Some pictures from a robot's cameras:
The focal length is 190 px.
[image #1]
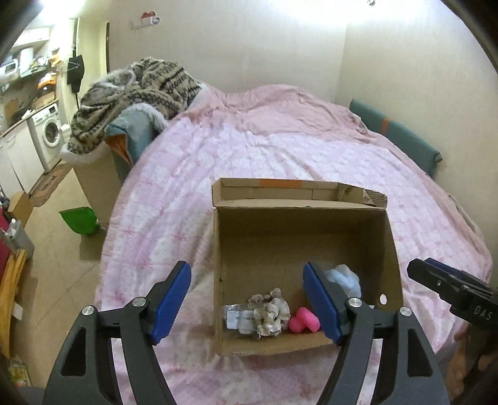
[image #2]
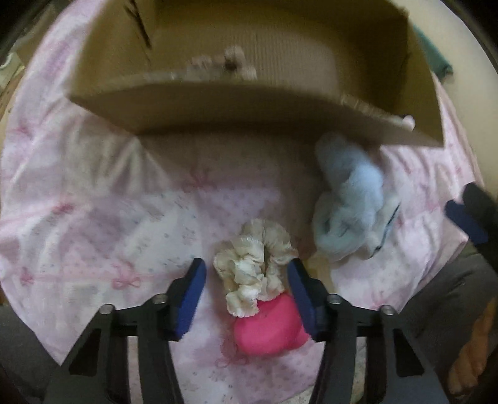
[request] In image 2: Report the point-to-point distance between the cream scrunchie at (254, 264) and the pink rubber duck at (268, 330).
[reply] ~4.0 cm
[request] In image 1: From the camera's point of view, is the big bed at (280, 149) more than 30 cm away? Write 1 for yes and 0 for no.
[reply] 1
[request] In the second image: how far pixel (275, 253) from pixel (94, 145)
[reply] ~16.4 cm
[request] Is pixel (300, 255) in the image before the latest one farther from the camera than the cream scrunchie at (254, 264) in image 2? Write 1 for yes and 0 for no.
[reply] 1
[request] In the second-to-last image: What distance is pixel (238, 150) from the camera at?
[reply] ~69.1 cm
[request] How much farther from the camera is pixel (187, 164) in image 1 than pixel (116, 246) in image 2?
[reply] 41.1 cm
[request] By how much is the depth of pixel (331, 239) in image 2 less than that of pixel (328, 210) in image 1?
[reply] 14.8 cm
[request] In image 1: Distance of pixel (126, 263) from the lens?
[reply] ~29.5 cm
